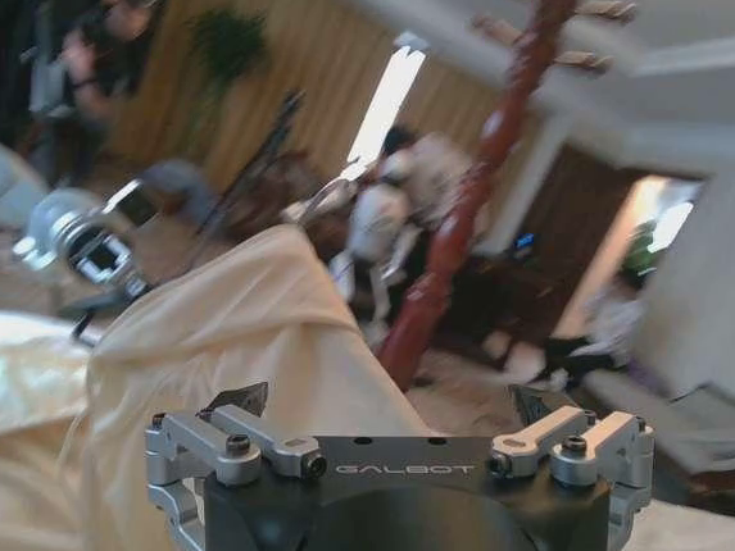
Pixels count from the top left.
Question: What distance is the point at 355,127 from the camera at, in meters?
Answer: Around 4.85 meters

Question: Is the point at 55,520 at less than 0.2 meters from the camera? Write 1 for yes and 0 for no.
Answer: 0

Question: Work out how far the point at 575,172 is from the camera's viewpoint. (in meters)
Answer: Around 4.81 meters

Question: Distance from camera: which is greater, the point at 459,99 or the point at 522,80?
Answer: The point at 459,99

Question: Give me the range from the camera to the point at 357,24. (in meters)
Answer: Around 4.55 meters

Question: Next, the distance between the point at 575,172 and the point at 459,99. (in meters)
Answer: Around 1.31 meters

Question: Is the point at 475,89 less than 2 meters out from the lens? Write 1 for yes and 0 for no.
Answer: 0

